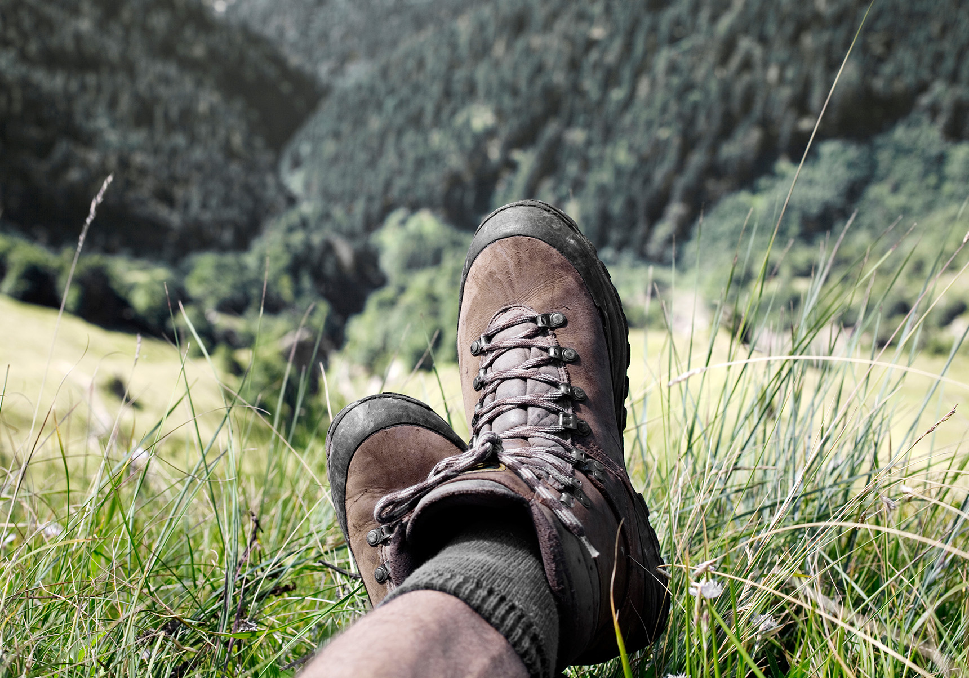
A straight line from the boot tongue @ (523, 383) to the point at (539, 284) would be 8.6 cm long.
A straight line from the point at (381, 474) to the brown hiking boot @ (550, 429) would be 10.2 cm long.
A straight line from the point at (541, 245) to the point at (560, 275) would be 2.7 cm long.
Measured from the camera, the brown hiking boot @ (550, 429) is 38.9 cm away.
The distance between the lens and the point at (539, 284) is 48.1 cm.
Seen from the camera, the boot tongue lies at a depth of 43.3 cm.
From the lens, the point at (560, 275) is about 47.9 cm away.
For the point at (541, 245) versus the point at (381, 474), closer to the camera is the point at (381, 474).
